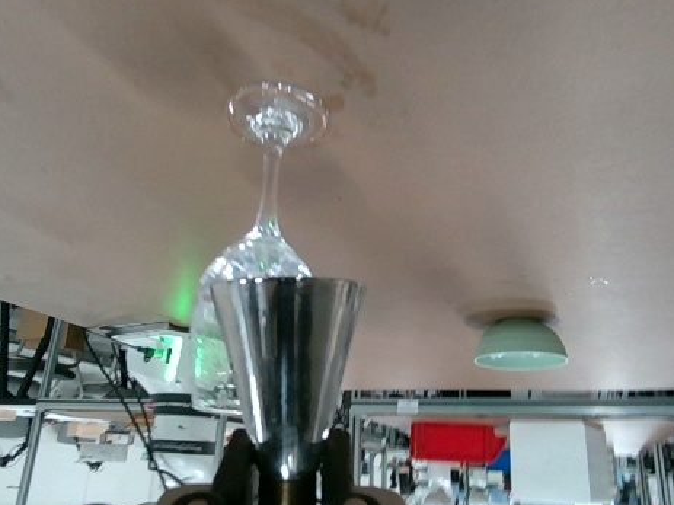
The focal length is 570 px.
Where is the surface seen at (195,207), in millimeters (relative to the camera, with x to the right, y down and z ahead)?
(-131, -42, 524)

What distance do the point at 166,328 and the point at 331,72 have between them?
71.8 cm

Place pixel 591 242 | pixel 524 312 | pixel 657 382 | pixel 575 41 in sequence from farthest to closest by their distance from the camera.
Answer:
pixel 657 382
pixel 524 312
pixel 591 242
pixel 575 41

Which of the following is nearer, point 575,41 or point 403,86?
point 575,41

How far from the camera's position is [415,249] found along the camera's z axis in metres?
0.60

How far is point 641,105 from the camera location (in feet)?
1.18

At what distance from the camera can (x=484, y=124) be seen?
38.5 centimetres

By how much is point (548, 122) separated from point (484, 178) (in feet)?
0.27

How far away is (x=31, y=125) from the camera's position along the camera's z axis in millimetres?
406

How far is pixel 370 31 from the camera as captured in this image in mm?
309

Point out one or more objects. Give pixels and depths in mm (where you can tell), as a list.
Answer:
- glass (270, 207)
- cup (287, 368): 131 mm

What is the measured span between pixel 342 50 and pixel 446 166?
14.8cm

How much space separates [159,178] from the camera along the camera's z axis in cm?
47.4

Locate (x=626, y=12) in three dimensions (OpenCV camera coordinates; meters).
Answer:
(0.146, -0.121, 0.290)

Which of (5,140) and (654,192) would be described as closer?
(5,140)

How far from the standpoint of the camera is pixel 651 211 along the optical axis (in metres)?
0.49

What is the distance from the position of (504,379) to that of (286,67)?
1.13 meters

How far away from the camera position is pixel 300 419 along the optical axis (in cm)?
13.3
